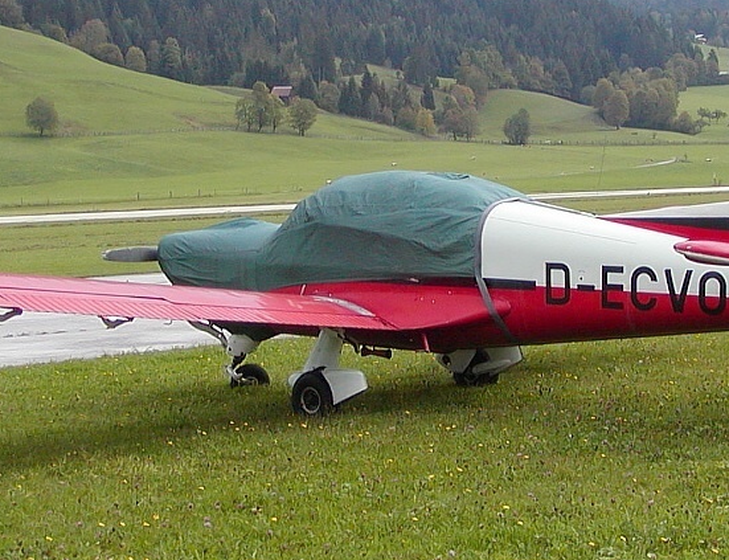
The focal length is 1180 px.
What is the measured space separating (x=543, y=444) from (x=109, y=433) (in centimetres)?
426

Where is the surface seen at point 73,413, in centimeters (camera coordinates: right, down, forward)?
(-303, 139, 1270)

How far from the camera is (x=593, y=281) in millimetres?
11089

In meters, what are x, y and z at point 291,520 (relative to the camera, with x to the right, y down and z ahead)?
(-0.48, 1.61, 7.99)

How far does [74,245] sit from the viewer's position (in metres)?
38.7

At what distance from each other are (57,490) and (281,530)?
7.44 feet

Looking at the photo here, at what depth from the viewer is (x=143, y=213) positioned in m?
53.8

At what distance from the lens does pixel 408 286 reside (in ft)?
40.3

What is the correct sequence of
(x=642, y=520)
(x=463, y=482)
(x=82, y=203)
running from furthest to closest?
(x=82, y=203) > (x=463, y=482) > (x=642, y=520)

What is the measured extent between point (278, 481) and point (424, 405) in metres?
3.47

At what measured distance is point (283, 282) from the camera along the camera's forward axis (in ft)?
43.5

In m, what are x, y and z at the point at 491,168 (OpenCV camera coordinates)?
(8.48, -7.43, 78.00)

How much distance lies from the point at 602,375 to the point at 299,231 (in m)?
3.83

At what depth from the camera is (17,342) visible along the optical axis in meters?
19.7

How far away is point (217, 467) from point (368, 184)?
4211 mm

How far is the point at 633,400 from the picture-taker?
11.7 meters

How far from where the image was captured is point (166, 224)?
44.7 m

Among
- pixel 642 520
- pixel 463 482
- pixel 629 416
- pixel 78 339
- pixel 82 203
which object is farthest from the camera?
pixel 82 203

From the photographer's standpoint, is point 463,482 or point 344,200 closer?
point 463,482

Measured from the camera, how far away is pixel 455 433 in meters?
10.7

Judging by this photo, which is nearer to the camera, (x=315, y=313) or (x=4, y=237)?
(x=315, y=313)

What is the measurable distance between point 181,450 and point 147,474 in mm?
969

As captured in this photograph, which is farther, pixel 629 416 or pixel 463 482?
pixel 629 416
